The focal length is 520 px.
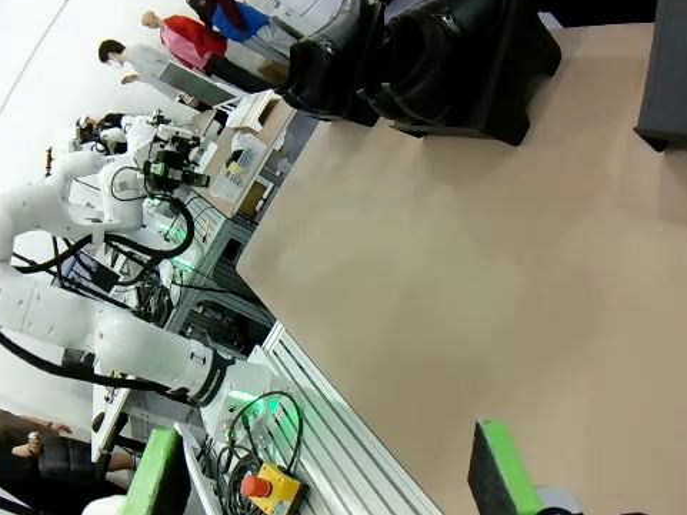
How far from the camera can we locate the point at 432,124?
2.189 ft

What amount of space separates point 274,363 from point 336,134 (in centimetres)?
52.4

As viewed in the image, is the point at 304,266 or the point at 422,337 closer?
the point at 422,337

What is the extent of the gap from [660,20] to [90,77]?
374.7cm

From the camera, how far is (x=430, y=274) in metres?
0.635

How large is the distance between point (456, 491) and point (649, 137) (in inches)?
14.80

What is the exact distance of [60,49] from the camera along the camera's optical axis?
3.116m

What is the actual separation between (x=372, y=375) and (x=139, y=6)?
11.942 ft

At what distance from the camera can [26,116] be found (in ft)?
10.327

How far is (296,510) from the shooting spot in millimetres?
825

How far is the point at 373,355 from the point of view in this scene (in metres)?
0.648

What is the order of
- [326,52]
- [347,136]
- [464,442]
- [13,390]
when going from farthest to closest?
[13,390]
[347,136]
[326,52]
[464,442]

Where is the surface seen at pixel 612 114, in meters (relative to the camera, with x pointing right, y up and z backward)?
(0.298, 0.162, -0.506)

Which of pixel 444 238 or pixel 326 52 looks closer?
pixel 444 238

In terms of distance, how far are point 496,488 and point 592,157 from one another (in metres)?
0.490

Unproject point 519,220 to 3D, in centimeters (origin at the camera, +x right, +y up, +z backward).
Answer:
(19.7, 4.3, -55.6)

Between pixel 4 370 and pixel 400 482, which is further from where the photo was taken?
pixel 4 370

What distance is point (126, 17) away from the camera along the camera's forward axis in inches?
128.25

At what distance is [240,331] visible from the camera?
2.375 metres

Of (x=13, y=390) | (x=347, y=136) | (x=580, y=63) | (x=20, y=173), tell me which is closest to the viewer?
(x=580, y=63)

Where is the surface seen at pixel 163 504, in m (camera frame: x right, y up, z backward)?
(-0.045, -0.061, -0.113)

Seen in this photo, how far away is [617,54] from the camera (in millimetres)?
534

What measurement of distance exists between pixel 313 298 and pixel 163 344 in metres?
0.324
